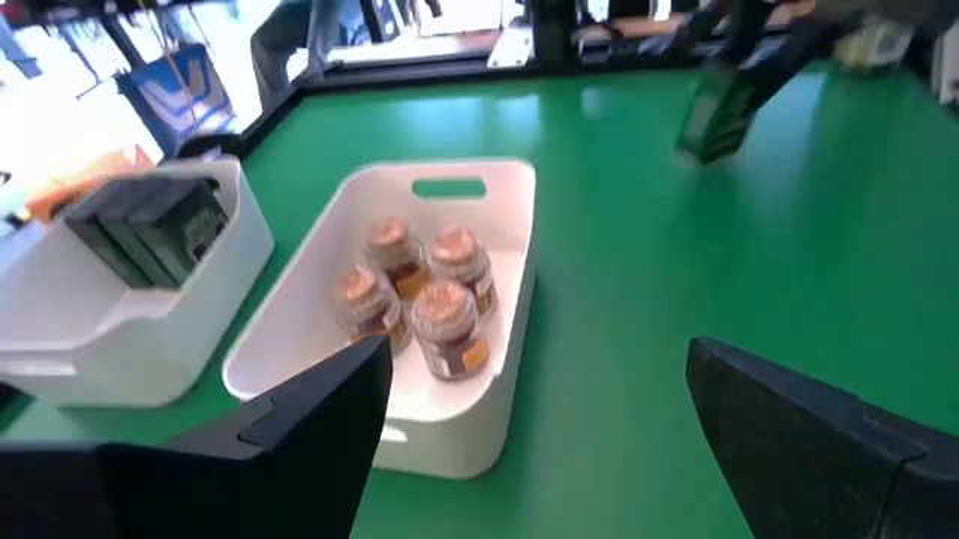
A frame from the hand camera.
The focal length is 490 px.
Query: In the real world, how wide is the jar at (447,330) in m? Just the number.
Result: 0.037
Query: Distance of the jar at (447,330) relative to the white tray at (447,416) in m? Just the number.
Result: 0.077
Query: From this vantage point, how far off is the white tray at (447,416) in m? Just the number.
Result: 0.204
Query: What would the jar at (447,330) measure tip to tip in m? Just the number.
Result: 0.063
